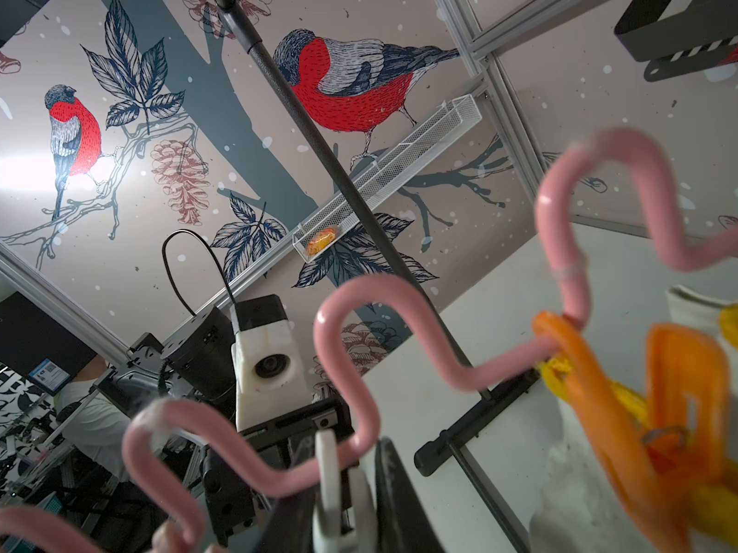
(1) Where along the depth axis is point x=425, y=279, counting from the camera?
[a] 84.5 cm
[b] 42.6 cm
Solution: a
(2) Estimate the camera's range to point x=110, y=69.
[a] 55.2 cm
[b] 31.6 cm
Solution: a
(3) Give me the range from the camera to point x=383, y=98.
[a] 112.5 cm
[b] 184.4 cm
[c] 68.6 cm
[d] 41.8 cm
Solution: c
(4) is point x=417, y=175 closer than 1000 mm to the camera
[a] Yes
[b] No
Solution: a
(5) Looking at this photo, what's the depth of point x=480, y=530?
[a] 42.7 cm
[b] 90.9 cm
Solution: a
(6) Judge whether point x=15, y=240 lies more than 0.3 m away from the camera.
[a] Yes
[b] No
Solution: a
